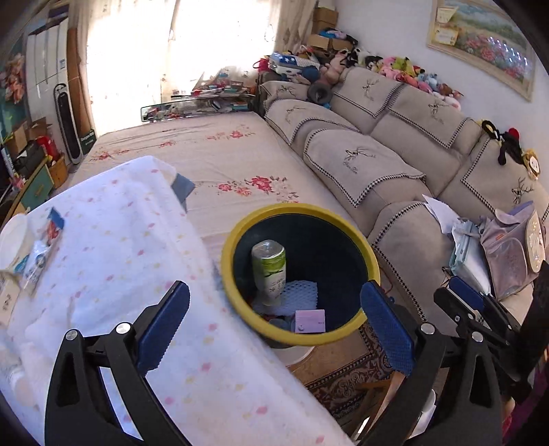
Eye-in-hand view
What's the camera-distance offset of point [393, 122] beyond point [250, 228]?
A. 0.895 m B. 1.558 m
A
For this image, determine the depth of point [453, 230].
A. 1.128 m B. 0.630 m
B
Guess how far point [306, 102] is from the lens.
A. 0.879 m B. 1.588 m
B
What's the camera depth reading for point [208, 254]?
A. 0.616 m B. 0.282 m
B
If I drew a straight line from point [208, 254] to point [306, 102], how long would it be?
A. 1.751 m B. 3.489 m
A
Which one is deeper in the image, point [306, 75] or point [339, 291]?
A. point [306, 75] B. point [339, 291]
A
